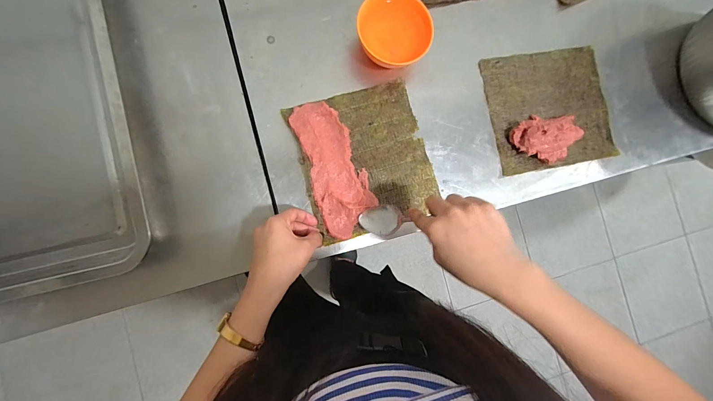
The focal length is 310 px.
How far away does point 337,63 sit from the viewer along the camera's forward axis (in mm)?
458

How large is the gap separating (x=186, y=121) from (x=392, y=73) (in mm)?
297

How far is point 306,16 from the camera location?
0.456 meters

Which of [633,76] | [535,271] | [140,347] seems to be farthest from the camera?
[140,347]

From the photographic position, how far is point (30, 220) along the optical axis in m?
0.420

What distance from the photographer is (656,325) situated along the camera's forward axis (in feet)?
4.664

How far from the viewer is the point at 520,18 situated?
50.5cm

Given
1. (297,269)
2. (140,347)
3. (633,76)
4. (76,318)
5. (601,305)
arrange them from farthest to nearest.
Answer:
(601,305), (140,347), (633,76), (76,318), (297,269)

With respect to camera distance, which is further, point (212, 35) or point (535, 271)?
point (212, 35)

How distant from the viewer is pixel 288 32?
448mm

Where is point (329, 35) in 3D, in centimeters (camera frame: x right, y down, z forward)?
(-4.0, -24.3, 46.0)

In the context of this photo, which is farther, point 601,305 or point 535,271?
point 601,305

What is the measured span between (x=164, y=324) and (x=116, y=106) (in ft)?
3.357

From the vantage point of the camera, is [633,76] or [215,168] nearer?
[215,168]

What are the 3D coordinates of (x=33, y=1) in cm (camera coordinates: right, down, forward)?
(-42.5, -26.2, 41.1)

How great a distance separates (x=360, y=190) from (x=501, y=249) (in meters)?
0.202

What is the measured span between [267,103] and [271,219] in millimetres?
171

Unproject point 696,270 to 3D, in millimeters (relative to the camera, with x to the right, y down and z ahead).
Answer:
(1621, 334, 1486)

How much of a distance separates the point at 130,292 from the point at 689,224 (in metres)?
2.201

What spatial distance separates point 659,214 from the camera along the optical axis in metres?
1.505

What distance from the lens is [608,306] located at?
1.384 m

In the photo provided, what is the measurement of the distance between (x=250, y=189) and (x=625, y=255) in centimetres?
172.6

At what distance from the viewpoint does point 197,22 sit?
43.3 centimetres
